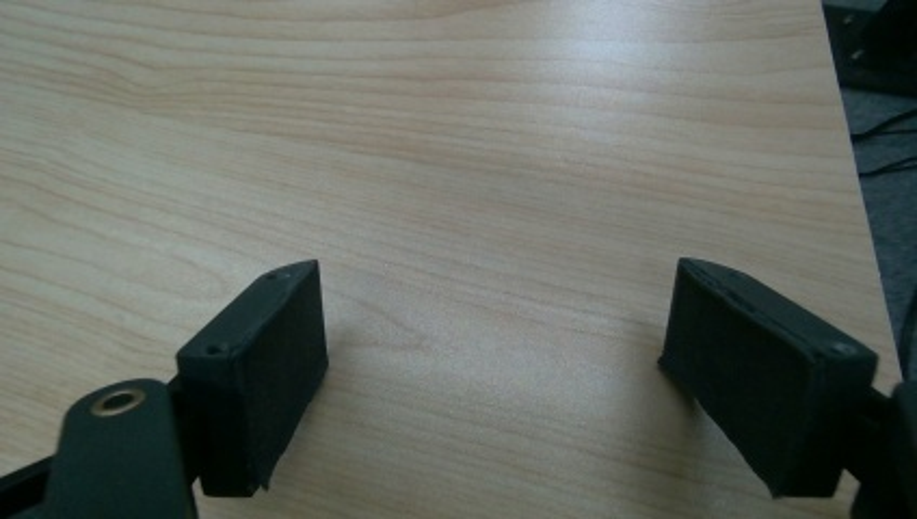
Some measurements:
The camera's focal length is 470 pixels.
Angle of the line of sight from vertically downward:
29 degrees
